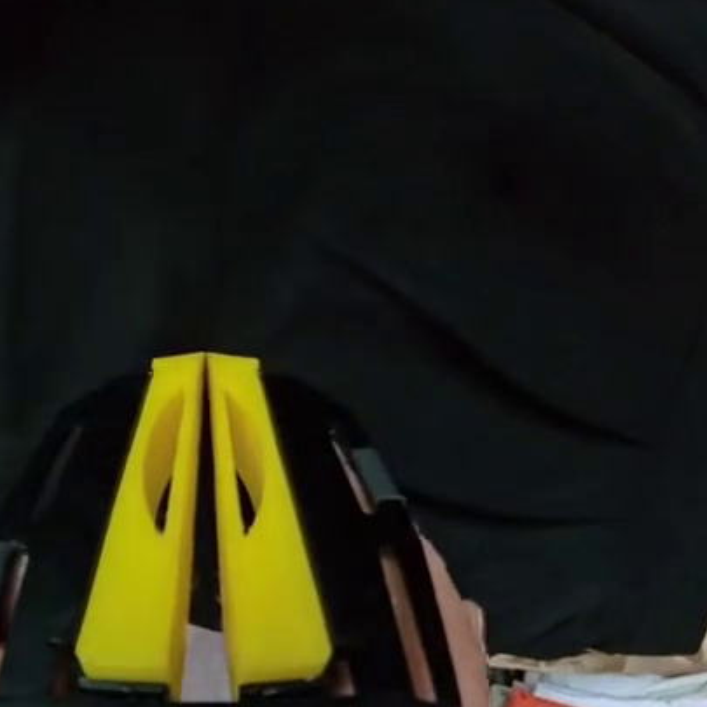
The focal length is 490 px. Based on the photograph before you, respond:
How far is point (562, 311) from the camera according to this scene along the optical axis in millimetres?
175

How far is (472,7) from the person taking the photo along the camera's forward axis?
0.130 m

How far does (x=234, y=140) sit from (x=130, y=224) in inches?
1.77

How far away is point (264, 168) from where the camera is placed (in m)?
0.150

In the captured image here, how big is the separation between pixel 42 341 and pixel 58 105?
0.087 m

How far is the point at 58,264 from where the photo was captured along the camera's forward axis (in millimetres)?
149

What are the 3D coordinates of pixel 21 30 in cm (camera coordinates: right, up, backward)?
(-10.0, 11.2, -11.6)

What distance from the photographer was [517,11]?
13.1cm

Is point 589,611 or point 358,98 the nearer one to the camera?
point 358,98

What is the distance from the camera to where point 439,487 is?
0.191m

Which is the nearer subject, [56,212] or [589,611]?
[56,212]

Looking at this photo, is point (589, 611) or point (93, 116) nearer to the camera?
point (93, 116)

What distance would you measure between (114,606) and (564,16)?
0.192 m

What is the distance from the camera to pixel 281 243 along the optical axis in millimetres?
160

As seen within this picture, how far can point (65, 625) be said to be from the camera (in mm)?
52

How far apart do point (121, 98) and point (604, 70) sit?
15.7 centimetres

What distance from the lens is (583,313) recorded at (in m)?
0.175

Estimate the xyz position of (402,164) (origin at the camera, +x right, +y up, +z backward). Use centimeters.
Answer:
(1.8, 6.0, -15.4)

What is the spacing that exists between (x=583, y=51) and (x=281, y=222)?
11.6 cm

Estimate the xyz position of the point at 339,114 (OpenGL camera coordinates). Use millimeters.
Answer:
(-1, 74, -145)

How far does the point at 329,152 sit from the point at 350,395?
8.4 centimetres
